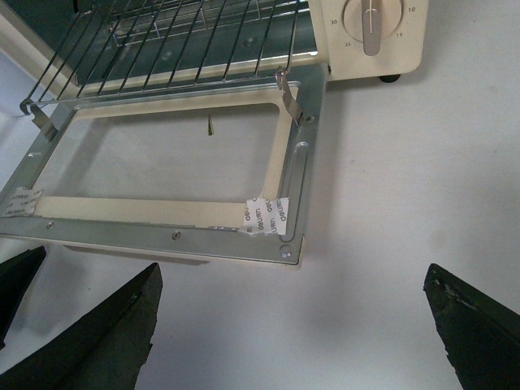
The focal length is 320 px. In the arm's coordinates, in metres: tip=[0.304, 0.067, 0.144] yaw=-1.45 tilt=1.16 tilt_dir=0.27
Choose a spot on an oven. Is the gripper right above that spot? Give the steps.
Oven: pixel (172, 150)
Where the gripper would land: (335, 343)
Offset right in the image: about -0.133 m
Offset up in the image: about 0.177 m
Image right, in the arm's axes = (cos(yaw), sin(yaw)) = (cos(-1.45), sin(-1.45)) = (0.121, -0.993)
Image up, in the arm's axes = (-sin(yaw), cos(yaw)) = (0.993, 0.121)
Move = offset right * image right + offset up * image up = -0.133 * (0.121, -0.993) + 0.177 * (0.993, 0.121) = (0.160, 0.153) m
Target = tip + move = (0.304, 0.067) + (0.160, 0.153) = (0.464, 0.220) m
Length of the move = sqrt(0.160^2 + 0.153^2) = 0.221 m
Lined up (within 0.02 m)? 0.221 >= 0.02, so no
